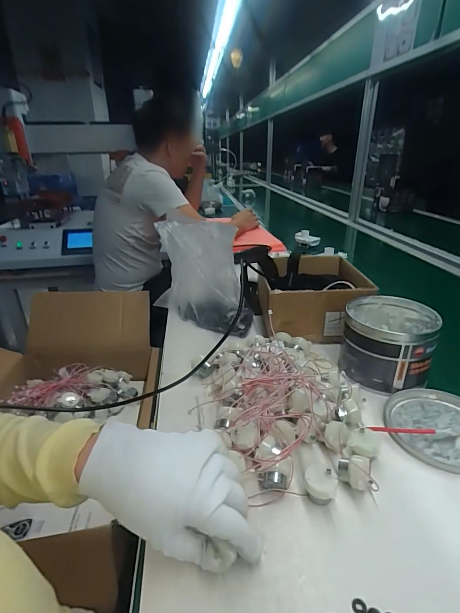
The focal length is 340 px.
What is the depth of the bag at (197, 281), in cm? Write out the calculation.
Endpoints: (204, 221), (204, 329)
True size ≈ 22.4 cm
Size in pixels = 329 - 221 = 108 px
Distance = focal length × true size / size in pixels = 340 × 22.4 / 108 = 70.5 cm
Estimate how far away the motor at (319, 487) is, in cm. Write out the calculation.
Endpoints: (320, 464), (320, 505)
True size ≈ 4.2 cm
Size in pixels = 505 - 464 = 41 px
Distance = focal length × true size / size in pixels = 340 × 4.2 / 41 = 34.8 cm
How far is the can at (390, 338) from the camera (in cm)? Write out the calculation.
Endpoints: (341, 343), (437, 343)
True size ≈ 14.7 cm
Size in pixels = 437 - 341 = 96 px
Distance = focal length × true size / size in pixels = 340 × 14.7 / 96 = 52.1 cm
